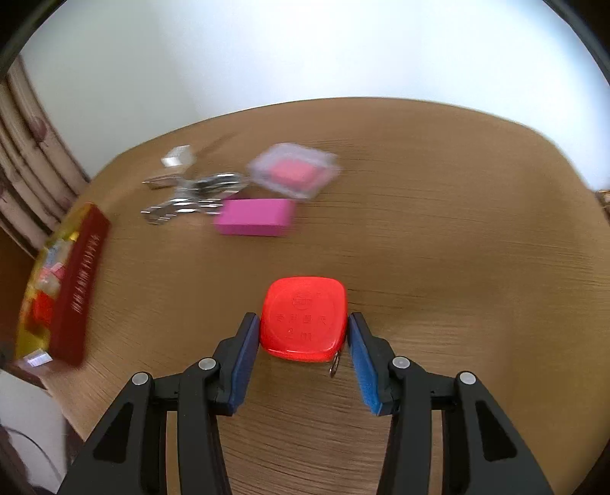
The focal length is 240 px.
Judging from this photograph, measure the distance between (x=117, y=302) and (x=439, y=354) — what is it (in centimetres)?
31.9

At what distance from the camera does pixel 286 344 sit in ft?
0.363

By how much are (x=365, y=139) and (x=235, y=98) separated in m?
0.332

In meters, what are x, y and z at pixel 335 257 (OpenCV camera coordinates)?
(0.029, -0.002, 0.186)

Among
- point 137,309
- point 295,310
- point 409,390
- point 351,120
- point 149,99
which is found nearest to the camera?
point 409,390

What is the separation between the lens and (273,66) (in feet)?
1.113

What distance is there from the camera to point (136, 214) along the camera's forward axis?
0.298 metres

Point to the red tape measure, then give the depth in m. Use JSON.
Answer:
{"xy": [304, 318], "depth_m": 0.119}

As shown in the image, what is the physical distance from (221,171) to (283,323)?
0.872 feet

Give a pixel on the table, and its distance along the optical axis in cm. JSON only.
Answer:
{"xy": [438, 236], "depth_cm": 17.9}

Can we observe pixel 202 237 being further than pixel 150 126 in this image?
No

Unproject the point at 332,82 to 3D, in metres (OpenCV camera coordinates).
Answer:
(0.064, -0.347, 0.356)

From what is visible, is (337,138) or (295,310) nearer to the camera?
(295,310)

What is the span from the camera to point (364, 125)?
29.8 centimetres

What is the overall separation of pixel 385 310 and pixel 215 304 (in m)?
0.135

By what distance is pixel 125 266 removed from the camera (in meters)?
0.236

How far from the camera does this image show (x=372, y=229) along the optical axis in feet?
0.639

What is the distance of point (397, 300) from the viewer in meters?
0.157

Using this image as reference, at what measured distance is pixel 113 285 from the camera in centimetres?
22.5
